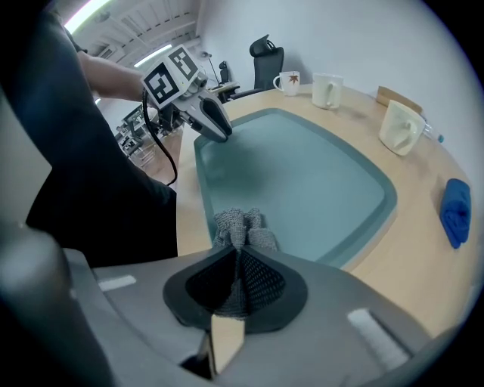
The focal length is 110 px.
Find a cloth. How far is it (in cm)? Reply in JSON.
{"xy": [239, 229], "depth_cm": 10.2}
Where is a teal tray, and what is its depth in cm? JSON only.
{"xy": [323, 199], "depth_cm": 12.1}
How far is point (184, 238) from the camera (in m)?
0.14
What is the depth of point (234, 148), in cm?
22.0
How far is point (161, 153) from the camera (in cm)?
228.9
